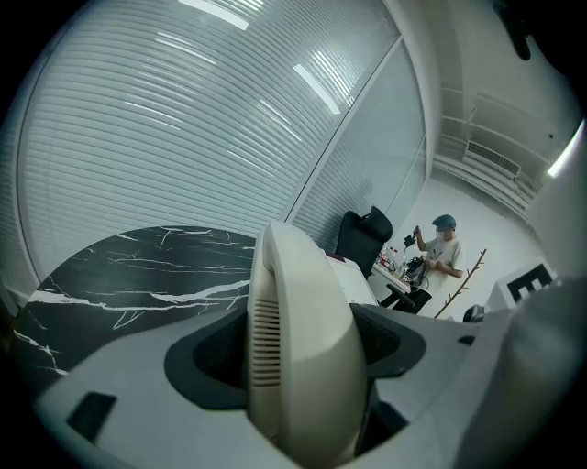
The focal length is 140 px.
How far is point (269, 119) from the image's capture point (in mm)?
362

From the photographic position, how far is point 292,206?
1.892 feet

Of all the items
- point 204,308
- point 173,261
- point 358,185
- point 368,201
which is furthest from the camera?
point 368,201

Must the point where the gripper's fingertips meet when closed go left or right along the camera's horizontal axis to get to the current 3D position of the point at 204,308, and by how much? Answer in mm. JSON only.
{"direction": "left", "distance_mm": 147}

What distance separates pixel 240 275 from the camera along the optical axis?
294 millimetres

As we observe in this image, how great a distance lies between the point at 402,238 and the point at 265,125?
7.853 ft

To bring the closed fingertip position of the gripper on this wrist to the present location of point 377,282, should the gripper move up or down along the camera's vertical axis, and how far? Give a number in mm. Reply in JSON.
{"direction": "down", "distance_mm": 581}

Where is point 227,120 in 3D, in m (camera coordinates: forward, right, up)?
(0.303, -0.193, 0.328)

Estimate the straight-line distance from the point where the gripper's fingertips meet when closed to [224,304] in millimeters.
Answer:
170

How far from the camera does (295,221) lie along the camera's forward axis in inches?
25.92

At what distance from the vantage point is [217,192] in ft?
1.32

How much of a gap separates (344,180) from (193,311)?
793 millimetres

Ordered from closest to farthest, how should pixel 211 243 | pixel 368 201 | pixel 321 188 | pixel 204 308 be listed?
pixel 204 308, pixel 211 243, pixel 321 188, pixel 368 201

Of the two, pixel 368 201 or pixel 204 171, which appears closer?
pixel 204 171

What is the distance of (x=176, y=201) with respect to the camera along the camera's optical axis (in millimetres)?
337

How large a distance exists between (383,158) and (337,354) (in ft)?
3.62

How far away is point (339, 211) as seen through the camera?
816 millimetres

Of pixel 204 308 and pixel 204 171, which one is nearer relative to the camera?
pixel 204 308

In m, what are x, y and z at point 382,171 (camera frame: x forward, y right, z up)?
(0.848, 0.627, 0.459)

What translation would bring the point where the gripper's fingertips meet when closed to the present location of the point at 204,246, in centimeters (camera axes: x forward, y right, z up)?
(19.7, -23.3, 2.5)

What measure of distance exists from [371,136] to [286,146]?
1.816 feet

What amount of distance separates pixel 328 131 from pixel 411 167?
1.28 m

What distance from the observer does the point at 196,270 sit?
0.23 meters

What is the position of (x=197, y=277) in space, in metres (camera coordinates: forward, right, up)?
(0.220, -0.179, -0.078)

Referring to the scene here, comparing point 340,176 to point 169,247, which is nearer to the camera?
point 169,247

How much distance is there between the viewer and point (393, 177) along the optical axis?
0.98 meters

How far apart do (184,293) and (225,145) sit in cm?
39.6
